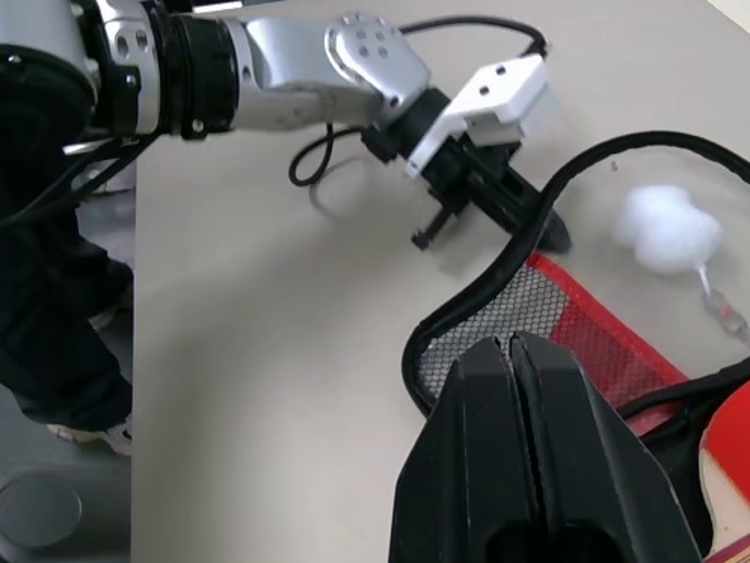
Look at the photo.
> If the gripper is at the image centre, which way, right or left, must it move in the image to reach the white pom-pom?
right
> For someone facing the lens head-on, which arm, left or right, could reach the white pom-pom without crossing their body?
left
